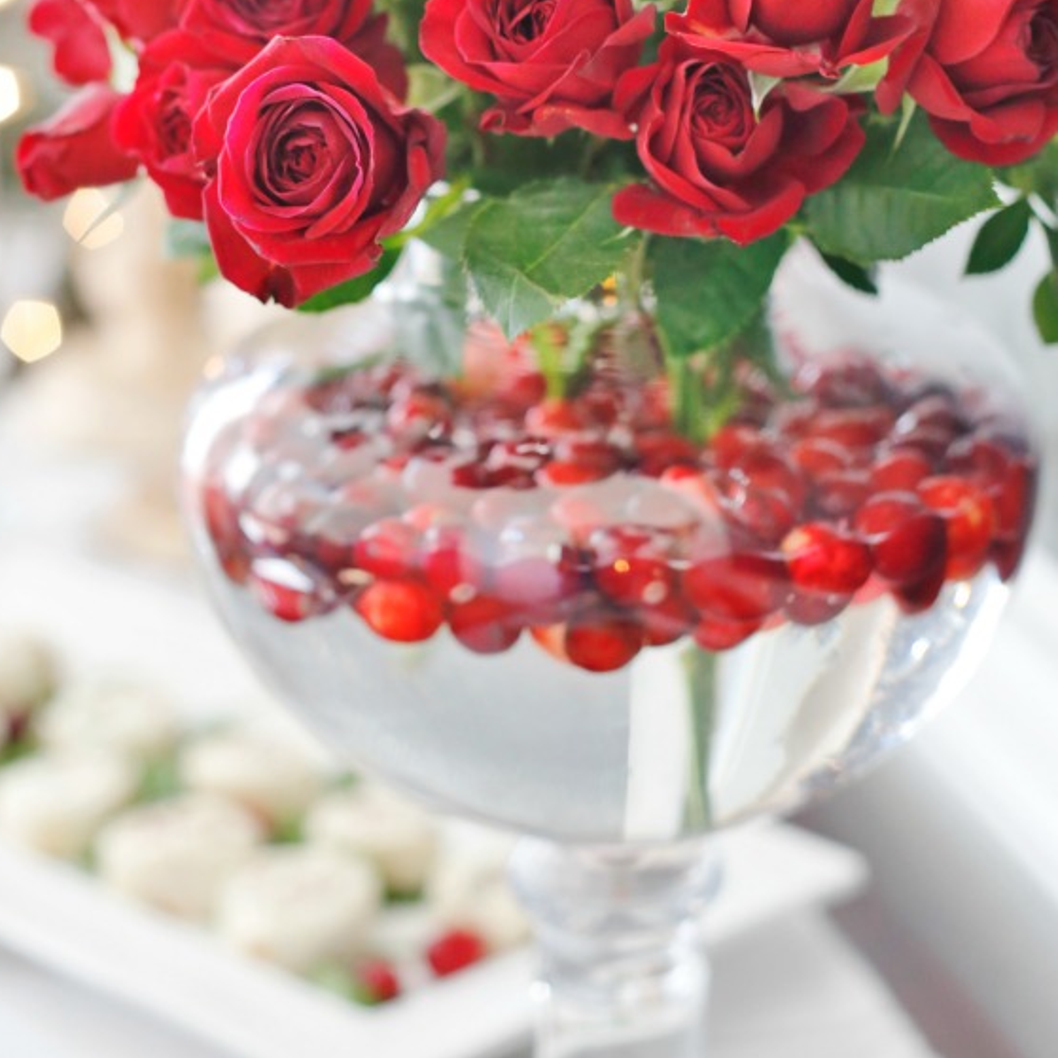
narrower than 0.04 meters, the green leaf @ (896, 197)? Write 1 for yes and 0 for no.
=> 1
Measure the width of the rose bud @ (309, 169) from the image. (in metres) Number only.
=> 0.051
